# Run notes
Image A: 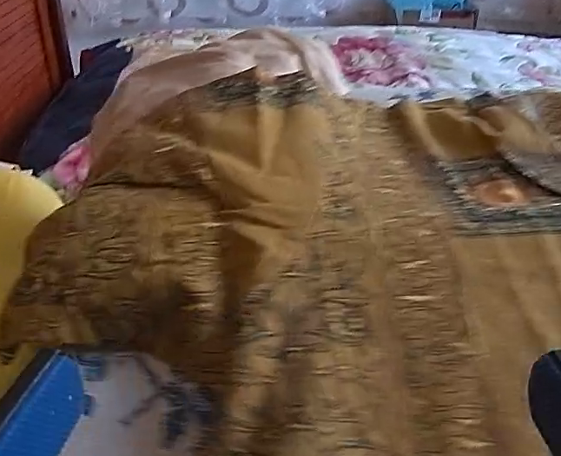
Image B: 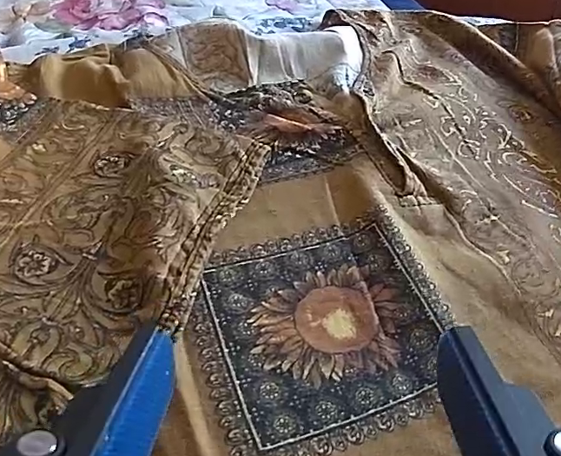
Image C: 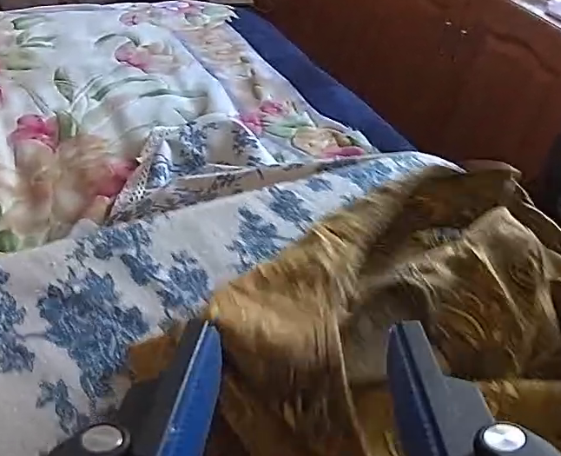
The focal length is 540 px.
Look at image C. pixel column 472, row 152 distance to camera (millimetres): 1419
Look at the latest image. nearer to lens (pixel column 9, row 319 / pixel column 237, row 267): pixel column 9, row 319
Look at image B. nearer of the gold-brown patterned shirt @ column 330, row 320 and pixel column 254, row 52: gold-brown patterned shirt @ column 330, row 320
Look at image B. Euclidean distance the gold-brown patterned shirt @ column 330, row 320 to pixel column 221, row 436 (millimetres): 65
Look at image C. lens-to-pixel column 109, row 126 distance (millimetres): 840
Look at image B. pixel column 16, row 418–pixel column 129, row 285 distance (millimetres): 71
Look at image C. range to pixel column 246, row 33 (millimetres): 1249
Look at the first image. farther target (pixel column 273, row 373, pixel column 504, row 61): pixel column 504, row 61
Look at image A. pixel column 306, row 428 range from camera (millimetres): 179
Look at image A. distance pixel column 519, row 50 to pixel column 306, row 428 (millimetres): 1392
